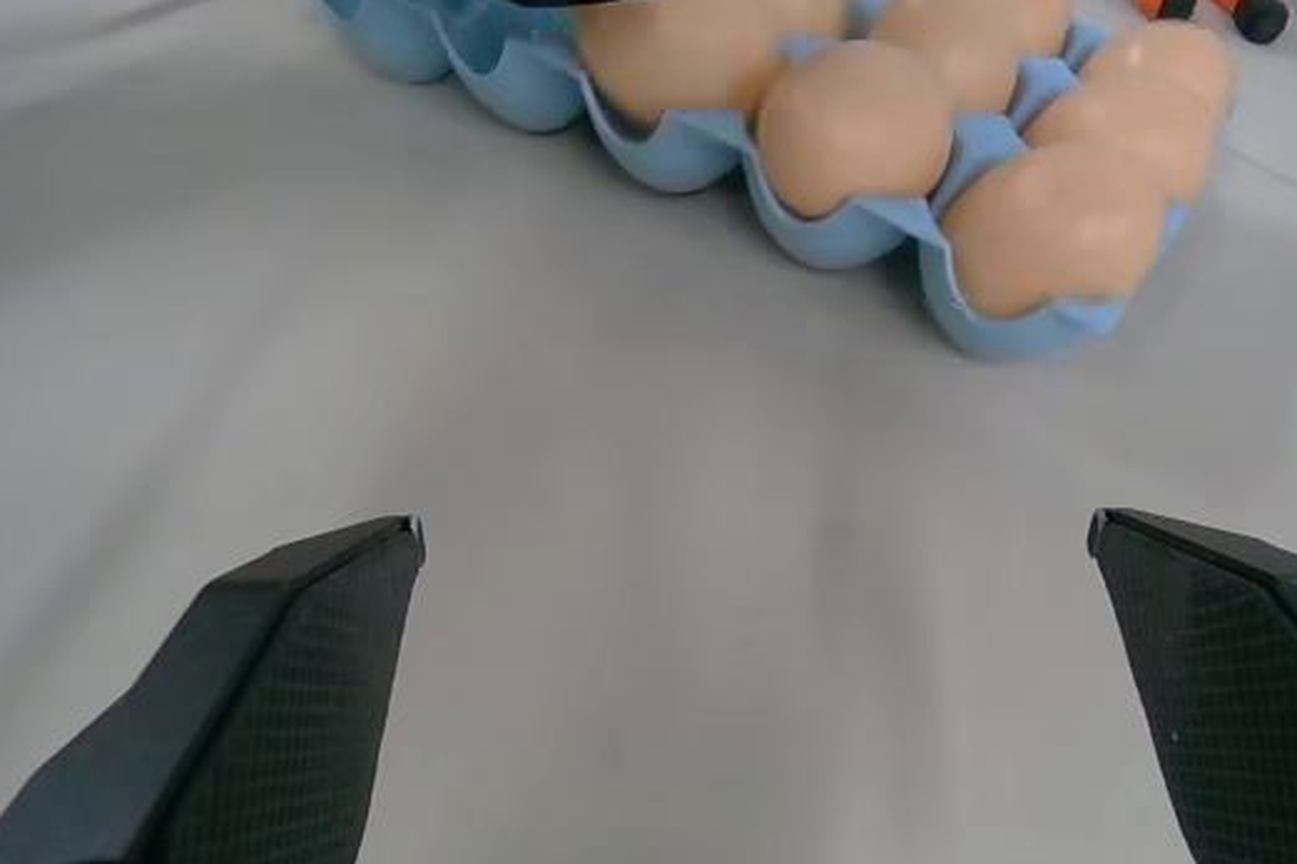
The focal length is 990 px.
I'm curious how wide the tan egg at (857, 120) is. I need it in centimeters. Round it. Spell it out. Four centimetres.
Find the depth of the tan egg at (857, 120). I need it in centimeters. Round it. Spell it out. Twenty-one centimetres.
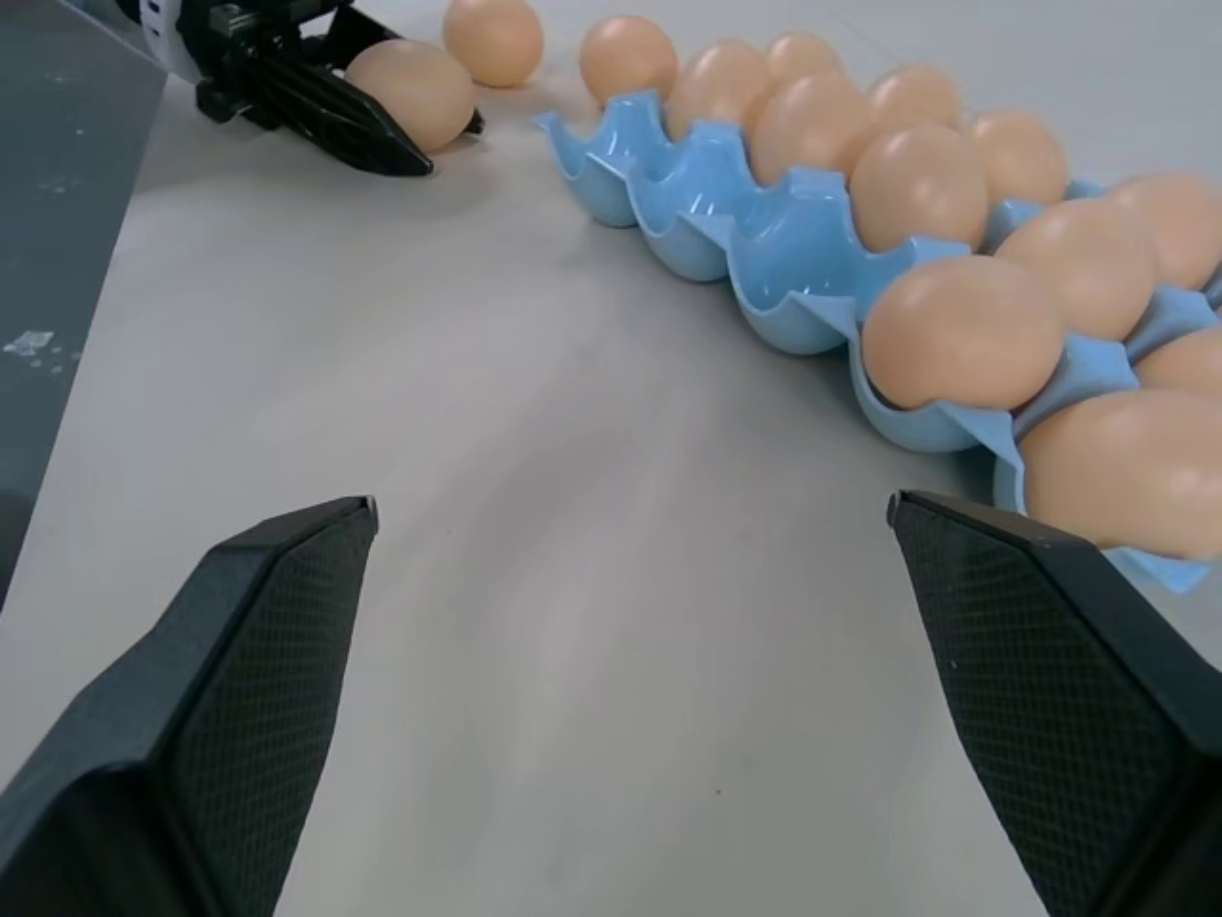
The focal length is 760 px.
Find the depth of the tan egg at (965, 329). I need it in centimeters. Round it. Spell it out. Eighteen centimetres.
